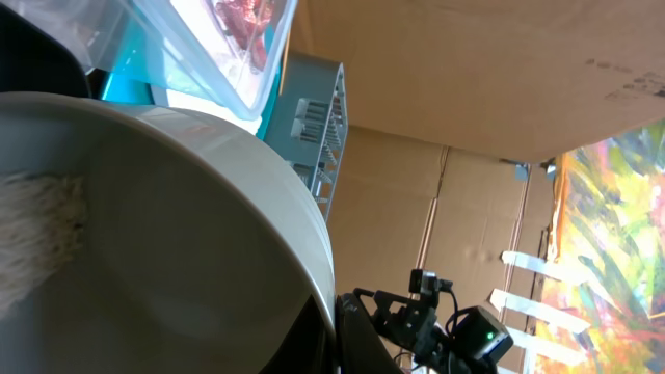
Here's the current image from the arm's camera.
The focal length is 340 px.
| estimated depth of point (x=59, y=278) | 11.5 cm. |
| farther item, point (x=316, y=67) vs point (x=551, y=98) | Point (x=551, y=98). |
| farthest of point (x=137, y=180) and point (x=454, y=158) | Point (x=454, y=158). |
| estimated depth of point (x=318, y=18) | 65.7 cm. |
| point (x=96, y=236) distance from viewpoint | 12.3 cm. |
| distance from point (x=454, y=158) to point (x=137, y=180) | 121.1 cm. |
